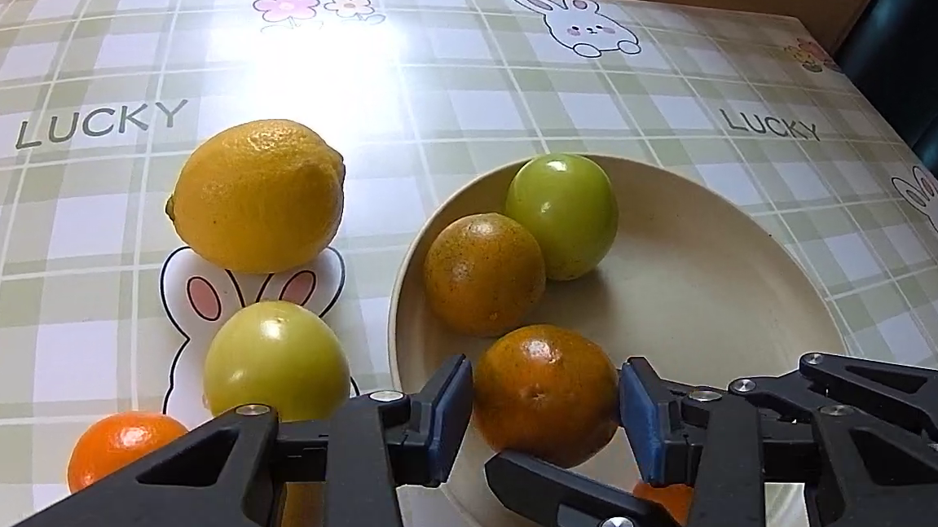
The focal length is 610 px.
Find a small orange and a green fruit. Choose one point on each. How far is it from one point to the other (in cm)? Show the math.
Small orange: pixel (121, 446), depth ≈ 12.7 cm
Green fruit: pixel (562, 215), depth ≈ 22.4 cm
Difference in the image plane ≈ 13.6 cm
Depth difference = 22.4 - 12.7 = 9.7 cm
Distance = √(difference in the image plane² + depth difference²) = √(13.6² + 9.7²) = 16.7 cm
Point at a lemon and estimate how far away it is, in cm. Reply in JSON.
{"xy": [255, 195], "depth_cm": 17.8}
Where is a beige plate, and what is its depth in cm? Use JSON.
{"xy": [728, 303], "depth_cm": 26.7}
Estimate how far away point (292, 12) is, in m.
0.319
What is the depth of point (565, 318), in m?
0.238
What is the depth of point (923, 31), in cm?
50.6
